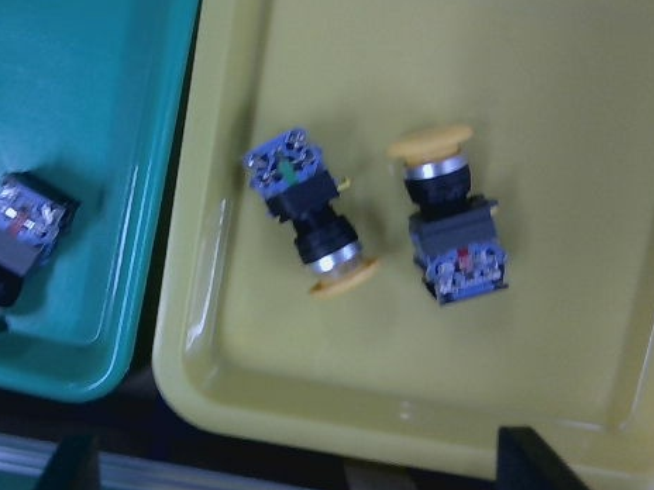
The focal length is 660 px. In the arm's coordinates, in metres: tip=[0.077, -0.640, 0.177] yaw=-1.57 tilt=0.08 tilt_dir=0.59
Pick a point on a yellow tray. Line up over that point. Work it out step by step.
Yellow tray: pixel (510, 4)
Spot straight below the gripper: (286, 311)
Error right in the image ≈ 0.106 m
Error up in the image ≈ 0.143 m
Image right, in the arm's axes = (cos(yaw), sin(yaw)) = (cos(-1.57), sin(-1.57)) = (0.001, -1.000)
Image up, in the arm's axes = (-sin(yaw), cos(yaw)) = (1.000, 0.001)
Move = error right × image right + error up × image up = 0.106 × (0.001, -1.000) + 0.143 × (1.000, 0.001) = (0.143, -0.106) m
New position = tip + move = (0.077, -0.640) + (0.143, -0.106) = (0.220, -0.746) m
Distance to move = √(0.143² + (-0.106)²) = 0.178 m
Lined up before moving (within 0.02 m)? 0.178 ≥ 0.02, so no
